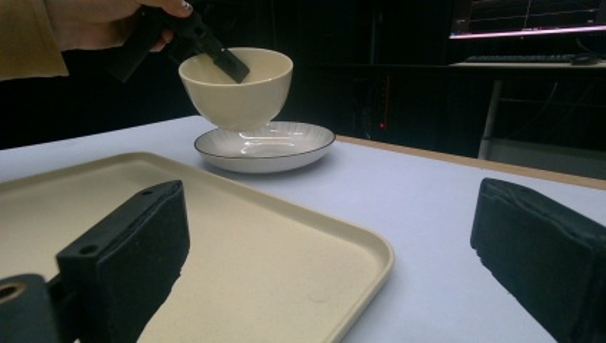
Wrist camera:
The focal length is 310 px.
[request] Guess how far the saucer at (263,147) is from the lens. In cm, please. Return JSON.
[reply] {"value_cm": 45.2}
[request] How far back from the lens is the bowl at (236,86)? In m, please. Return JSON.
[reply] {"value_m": 0.302}
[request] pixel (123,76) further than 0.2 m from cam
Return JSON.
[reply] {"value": true}
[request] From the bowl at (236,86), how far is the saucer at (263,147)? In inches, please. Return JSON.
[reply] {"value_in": 6.2}
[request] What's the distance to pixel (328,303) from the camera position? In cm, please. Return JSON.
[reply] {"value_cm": 17.4}
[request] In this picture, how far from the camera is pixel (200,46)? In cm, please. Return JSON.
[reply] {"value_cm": 34.8}
